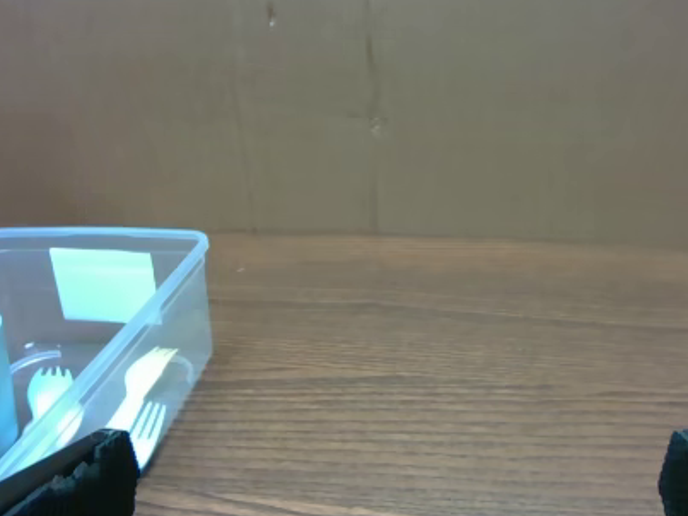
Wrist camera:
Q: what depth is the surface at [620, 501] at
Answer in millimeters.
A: About 296 mm
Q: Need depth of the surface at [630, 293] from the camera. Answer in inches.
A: About 19.4 in
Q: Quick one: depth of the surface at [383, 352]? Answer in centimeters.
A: About 43.7 cm
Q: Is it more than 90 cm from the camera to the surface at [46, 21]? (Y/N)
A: N
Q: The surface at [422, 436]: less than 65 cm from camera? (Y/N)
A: Y
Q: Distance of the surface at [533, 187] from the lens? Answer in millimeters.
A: About 581 mm
